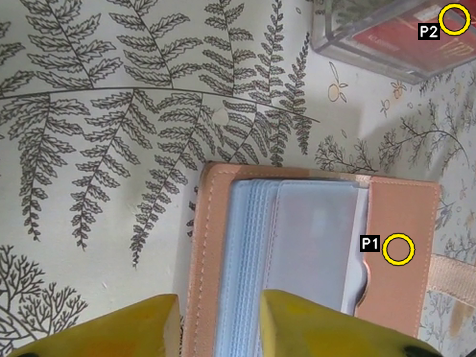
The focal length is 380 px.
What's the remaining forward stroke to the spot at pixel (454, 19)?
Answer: 3.6 inches
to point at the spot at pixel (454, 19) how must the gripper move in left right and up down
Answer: 3.7 inches right / 2.5 inches up
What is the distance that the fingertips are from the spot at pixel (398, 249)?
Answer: 5.4 inches
